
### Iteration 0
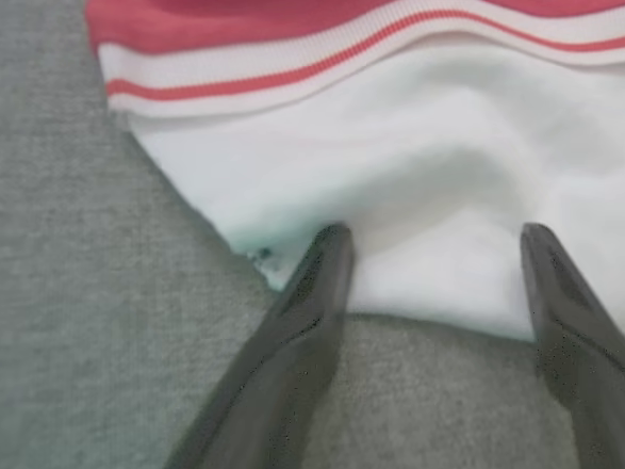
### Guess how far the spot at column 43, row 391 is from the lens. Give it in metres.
0.084 m

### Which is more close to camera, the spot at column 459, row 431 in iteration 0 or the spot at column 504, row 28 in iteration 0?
the spot at column 459, row 431 in iteration 0


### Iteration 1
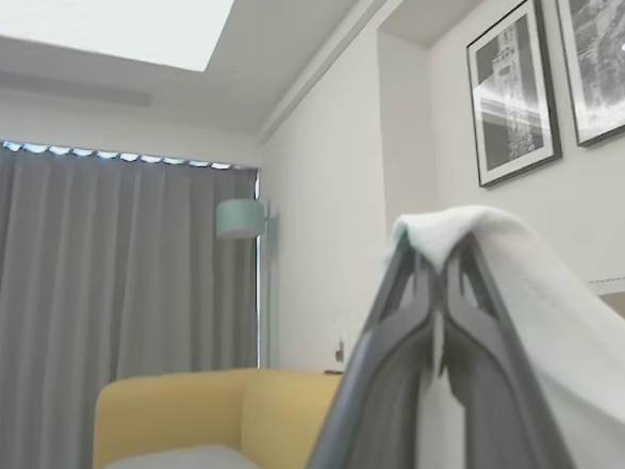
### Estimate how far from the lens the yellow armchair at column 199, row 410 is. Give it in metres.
2.823 m

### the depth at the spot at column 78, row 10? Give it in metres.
2.818 m

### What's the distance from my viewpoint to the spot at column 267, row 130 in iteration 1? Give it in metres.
3.800 m

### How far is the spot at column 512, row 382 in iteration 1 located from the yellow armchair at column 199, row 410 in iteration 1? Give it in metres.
2.941 m

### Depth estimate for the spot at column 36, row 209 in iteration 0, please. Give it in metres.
0.098 m

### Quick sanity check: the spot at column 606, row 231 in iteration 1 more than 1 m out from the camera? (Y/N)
Y

